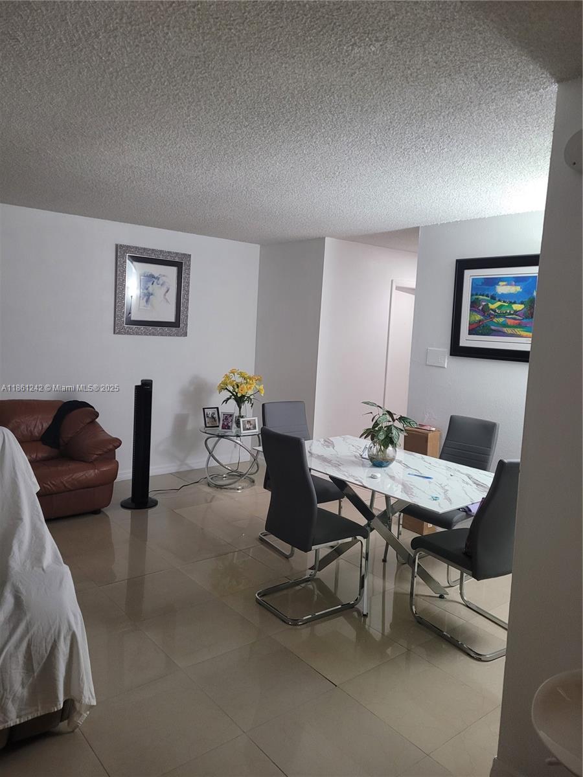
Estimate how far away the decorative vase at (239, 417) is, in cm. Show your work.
Edges: (242, 405), (238, 429)
Actual size ≈ 23.1 cm
Size in the image = √((242 − 238)² + (429 − 405)²) = 24 px
Focal length ≈ 580 px
Distance from the camera = focal length × actual size ÷ size in the image = 580 × 23.1 ÷ 24 = 558.2 cm
